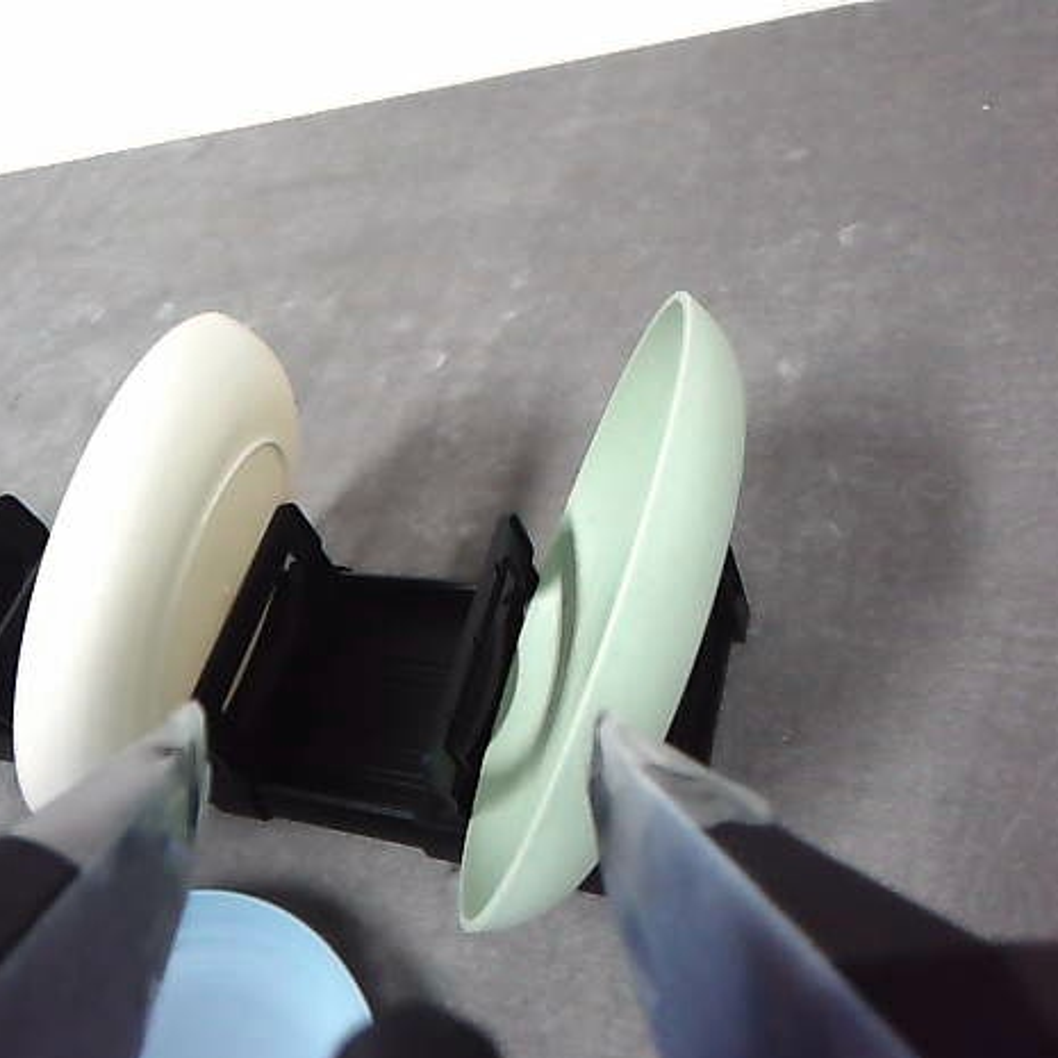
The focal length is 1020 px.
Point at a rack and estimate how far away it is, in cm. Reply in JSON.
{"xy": [335, 681], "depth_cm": 45.1}
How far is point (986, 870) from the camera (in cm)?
31.8
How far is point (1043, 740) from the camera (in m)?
0.332
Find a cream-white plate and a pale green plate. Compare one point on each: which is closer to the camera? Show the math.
Cream-white plate: pixel (146, 579), depth ~ 31.1 cm
Pale green plate: pixel (622, 613), depth ~ 21.9 cm
Depths: 21.9 < 31.1
Closer: pale green plate
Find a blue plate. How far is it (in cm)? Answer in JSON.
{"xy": [249, 1002], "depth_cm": 38.3}
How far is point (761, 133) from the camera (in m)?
0.552
